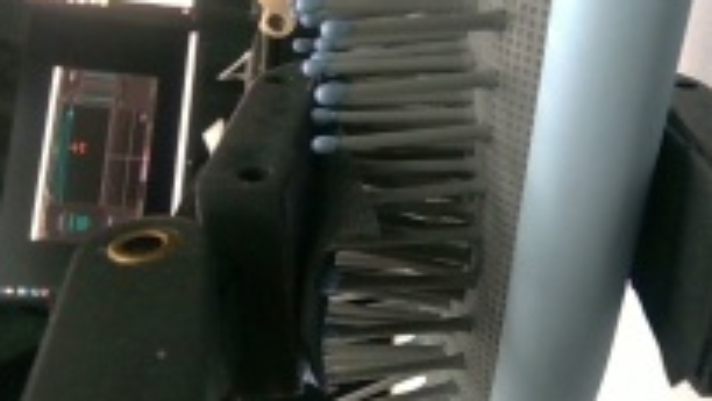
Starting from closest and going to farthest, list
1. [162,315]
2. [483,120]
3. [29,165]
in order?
[162,315]
[483,120]
[29,165]

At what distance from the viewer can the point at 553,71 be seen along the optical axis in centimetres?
8.0

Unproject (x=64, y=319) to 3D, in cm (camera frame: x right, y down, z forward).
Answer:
(-2.6, 1.1, 7.1)

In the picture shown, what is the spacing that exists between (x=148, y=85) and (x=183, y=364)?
167.6 centimetres

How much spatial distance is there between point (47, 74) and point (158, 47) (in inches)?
9.34

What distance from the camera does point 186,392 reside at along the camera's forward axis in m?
0.063

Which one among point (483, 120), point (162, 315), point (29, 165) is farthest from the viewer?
point (29, 165)

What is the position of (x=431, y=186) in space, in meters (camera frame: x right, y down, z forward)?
(0.010, -0.002, 0.097)

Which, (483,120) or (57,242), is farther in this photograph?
(57,242)

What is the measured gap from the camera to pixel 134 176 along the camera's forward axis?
1.668 m

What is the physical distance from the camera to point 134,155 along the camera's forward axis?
1667mm

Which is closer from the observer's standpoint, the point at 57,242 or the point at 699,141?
the point at 699,141

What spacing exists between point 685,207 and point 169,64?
1669 mm

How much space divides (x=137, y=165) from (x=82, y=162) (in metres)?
0.114

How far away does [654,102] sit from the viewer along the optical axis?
0.078m

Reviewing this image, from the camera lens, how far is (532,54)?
0.085 metres

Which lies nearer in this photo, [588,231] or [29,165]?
[588,231]

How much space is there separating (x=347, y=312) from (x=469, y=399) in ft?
0.066

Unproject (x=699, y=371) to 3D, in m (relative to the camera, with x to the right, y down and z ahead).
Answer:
(0.039, 0.019, 0.082)

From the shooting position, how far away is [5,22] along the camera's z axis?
2.215 meters

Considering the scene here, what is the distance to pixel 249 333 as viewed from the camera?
86 mm

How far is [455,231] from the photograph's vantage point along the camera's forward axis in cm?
9.8
